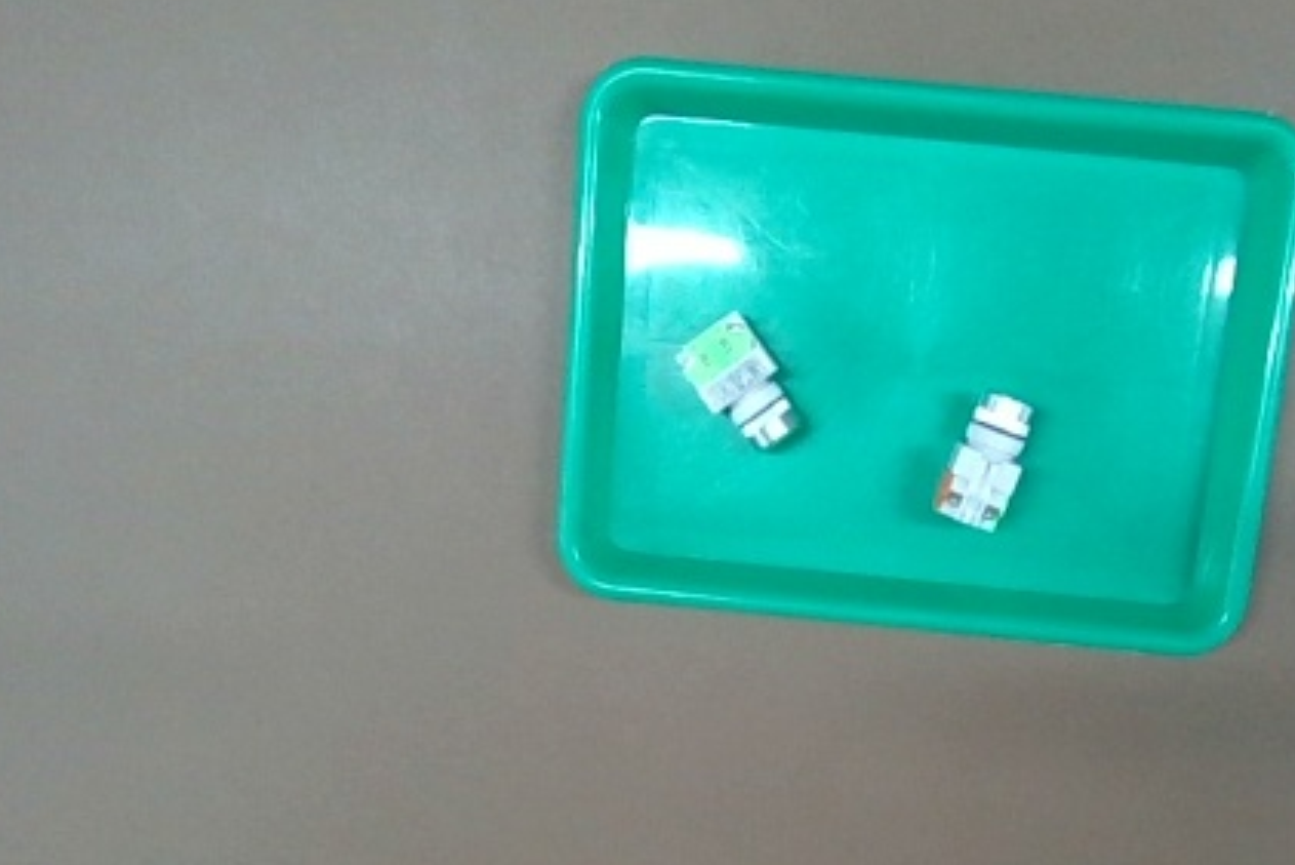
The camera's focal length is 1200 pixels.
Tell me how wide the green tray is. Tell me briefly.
About 33.5 centimeters.
